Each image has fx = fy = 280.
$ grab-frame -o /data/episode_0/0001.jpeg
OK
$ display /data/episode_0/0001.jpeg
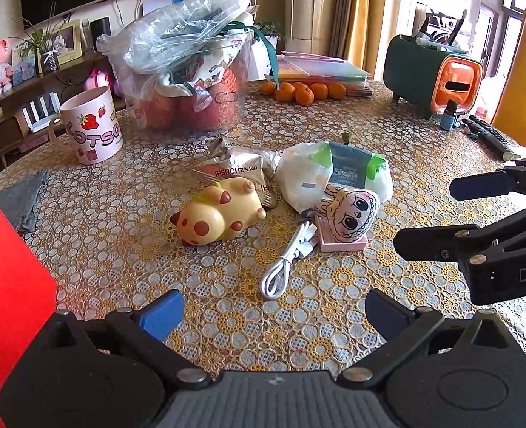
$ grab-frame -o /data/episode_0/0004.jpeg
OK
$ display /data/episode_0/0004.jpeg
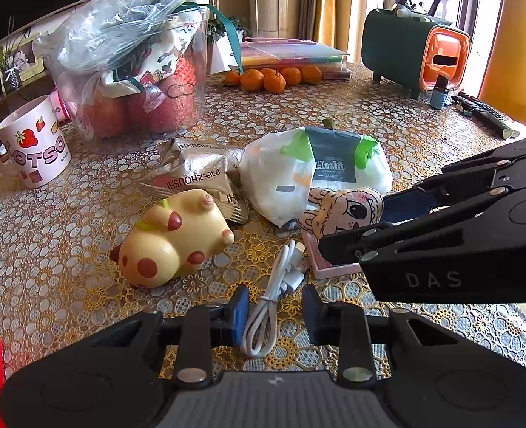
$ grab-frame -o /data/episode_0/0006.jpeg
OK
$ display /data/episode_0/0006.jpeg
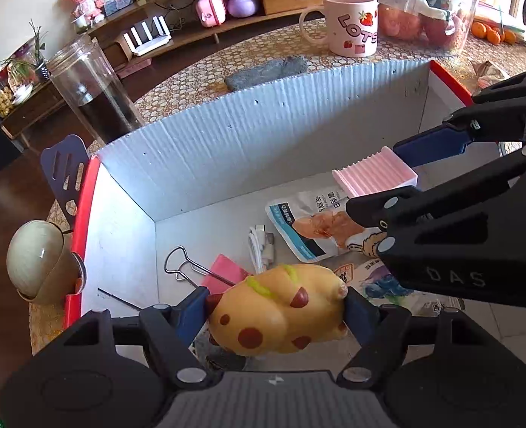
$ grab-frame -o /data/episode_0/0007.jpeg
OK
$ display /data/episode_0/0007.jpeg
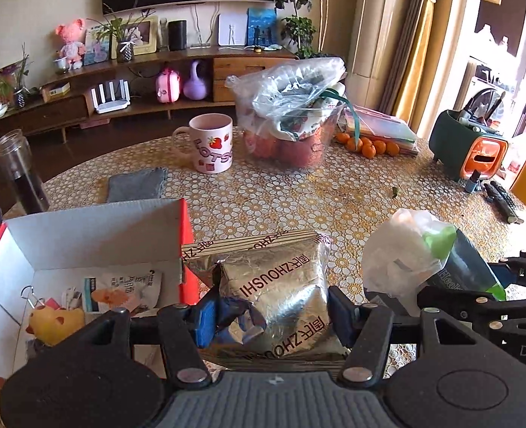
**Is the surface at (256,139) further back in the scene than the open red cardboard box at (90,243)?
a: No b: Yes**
b

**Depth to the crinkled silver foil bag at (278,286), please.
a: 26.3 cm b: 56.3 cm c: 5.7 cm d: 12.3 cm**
d

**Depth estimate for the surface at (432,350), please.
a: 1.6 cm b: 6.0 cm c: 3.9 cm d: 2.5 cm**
b

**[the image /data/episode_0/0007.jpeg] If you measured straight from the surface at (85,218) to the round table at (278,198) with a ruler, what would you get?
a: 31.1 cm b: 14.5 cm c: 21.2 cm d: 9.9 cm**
a

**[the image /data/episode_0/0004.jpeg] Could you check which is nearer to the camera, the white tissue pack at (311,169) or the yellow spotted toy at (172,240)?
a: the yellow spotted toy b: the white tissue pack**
a

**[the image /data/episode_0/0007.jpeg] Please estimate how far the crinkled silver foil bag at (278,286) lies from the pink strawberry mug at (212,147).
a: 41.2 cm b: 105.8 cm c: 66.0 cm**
a

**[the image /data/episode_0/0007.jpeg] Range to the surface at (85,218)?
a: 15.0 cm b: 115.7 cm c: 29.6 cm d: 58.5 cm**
c

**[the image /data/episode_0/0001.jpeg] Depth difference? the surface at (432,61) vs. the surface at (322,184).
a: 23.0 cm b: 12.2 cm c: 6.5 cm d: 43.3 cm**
b

